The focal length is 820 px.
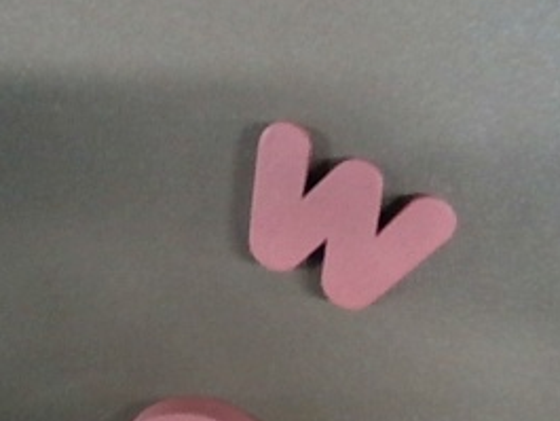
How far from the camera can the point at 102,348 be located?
156 millimetres

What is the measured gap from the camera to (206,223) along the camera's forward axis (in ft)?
0.493

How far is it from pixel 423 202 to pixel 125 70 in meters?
0.058

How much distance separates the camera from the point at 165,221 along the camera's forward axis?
0.151 m

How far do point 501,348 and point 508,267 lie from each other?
0.015 metres

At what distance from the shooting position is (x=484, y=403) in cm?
14.9

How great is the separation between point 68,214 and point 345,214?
52mm

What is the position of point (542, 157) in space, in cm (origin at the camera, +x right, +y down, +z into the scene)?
(4.5, -0.9, 14.2)

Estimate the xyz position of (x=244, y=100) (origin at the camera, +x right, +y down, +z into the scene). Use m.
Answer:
(-0.006, -0.020, 0.146)

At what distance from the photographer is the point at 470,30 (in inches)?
5.52

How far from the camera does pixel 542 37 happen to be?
0.456 feet

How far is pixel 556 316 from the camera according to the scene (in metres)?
0.145

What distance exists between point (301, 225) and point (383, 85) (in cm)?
2.9

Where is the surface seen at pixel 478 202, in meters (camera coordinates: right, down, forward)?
(0.035, -0.002, 0.144)

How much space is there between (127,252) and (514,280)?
70 millimetres

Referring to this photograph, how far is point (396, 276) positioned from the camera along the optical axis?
14.0 cm

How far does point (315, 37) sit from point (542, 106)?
1.61 inches

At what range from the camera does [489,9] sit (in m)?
0.139
